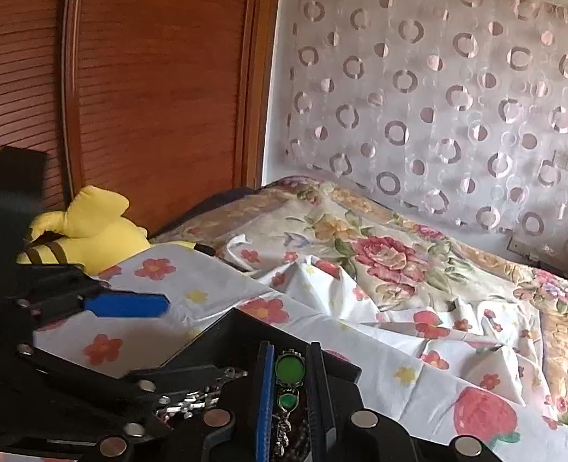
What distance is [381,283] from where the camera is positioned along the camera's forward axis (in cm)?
91.1

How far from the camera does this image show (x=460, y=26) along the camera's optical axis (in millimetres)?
1424

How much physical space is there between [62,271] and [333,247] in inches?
36.40

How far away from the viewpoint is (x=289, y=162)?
2334mm

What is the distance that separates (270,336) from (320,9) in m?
2.17

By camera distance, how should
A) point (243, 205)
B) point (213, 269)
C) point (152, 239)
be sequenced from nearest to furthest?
point (213, 269)
point (152, 239)
point (243, 205)

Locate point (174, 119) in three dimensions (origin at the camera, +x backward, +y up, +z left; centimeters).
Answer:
(-100.2, 36.3, 34.9)

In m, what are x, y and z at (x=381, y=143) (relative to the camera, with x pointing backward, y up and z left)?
(-1.946, 0.539, -0.584)

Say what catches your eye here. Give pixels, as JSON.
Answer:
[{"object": "green-stone necklace", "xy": [289, 370]}]

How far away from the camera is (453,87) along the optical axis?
5.202ft

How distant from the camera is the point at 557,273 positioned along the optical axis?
145.9cm

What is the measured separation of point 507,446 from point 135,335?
40.0 centimetres

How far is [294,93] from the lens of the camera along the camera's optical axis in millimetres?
2123

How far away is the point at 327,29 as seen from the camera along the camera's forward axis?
1839mm

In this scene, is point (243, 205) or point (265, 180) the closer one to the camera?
point (243, 205)

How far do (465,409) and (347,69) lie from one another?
6.588 ft

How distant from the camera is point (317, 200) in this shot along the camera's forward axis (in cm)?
128.8

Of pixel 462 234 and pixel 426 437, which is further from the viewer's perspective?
pixel 462 234
